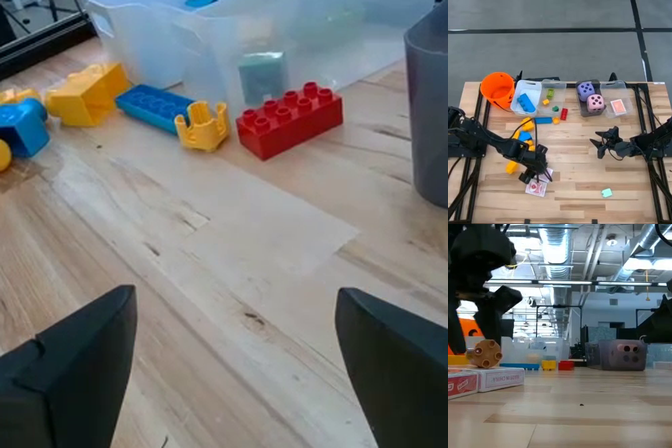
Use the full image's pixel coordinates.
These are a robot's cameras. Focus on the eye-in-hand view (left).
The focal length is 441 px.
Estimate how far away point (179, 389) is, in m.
0.181
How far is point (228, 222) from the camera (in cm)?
25.1
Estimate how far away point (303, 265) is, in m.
0.214
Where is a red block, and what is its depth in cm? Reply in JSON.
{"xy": [289, 117], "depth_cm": 28.0}
